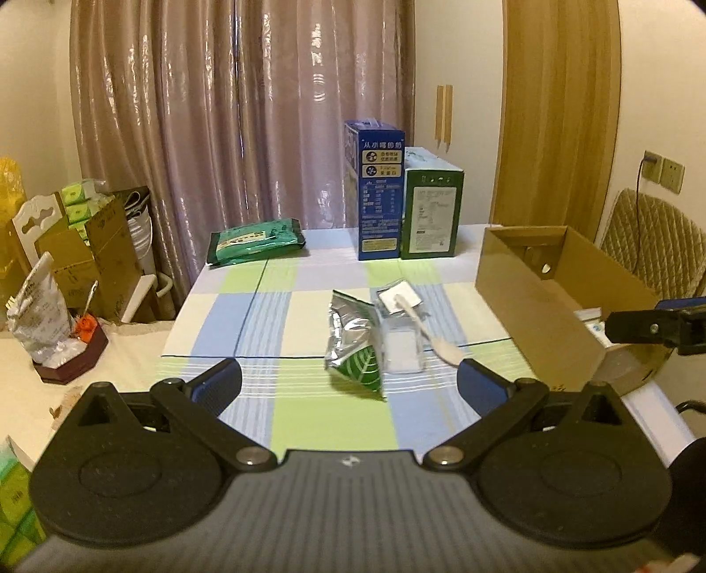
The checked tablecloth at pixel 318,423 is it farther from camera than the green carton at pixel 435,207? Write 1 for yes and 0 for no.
0
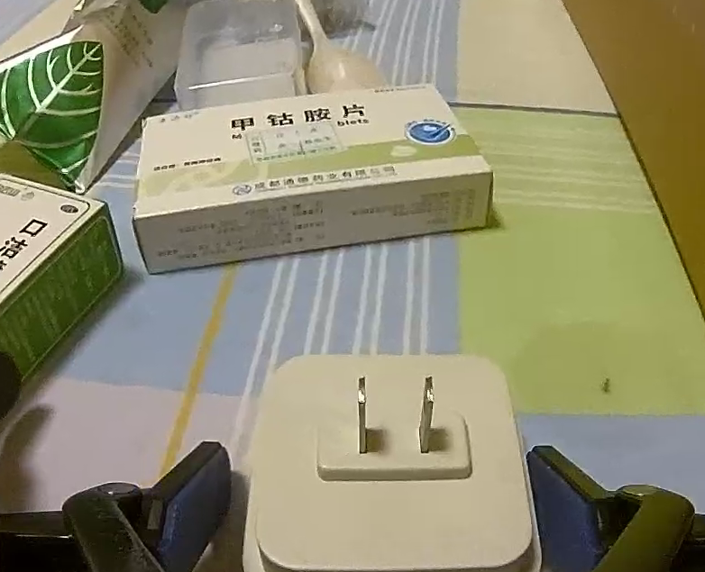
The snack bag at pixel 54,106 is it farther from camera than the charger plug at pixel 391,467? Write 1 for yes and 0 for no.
1
